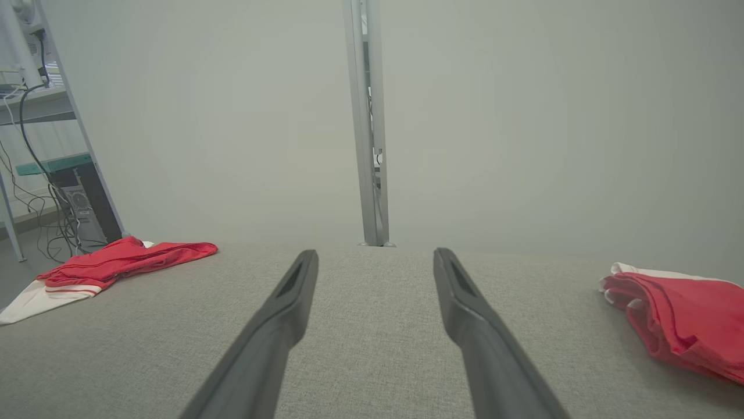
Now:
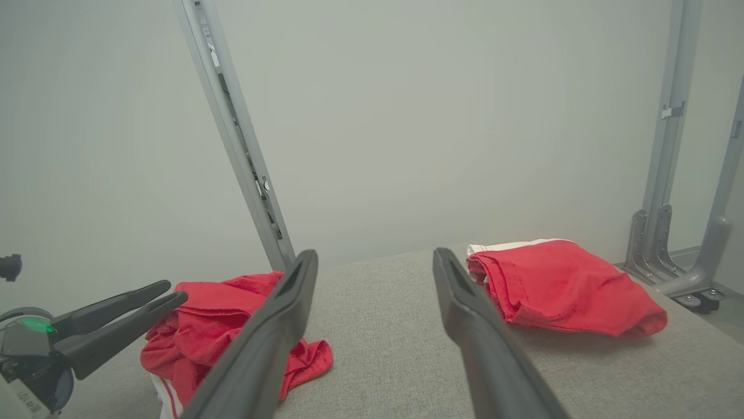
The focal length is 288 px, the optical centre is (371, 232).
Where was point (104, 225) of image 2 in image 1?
[234, 166]
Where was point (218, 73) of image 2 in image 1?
[364, 41]
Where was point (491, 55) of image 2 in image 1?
[666, 58]
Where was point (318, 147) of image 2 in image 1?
[441, 129]
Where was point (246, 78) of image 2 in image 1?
[389, 49]
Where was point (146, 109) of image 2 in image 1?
[292, 67]
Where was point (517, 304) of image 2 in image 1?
[690, 338]
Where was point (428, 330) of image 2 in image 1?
[557, 339]
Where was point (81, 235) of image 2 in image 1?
[214, 171]
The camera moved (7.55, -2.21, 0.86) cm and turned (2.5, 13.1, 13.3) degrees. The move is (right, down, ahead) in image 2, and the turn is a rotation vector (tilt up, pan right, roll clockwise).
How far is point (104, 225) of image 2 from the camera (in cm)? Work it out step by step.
In image 1: (234, 166)
Lens distortion: too large to triangulate
Depth by eye ≈ 71.5 cm
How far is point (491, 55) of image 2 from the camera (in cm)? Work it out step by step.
In image 1: (666, 58)
Lens distortion: too large to triangulate
Depth by eye ≈ 60.5 cm
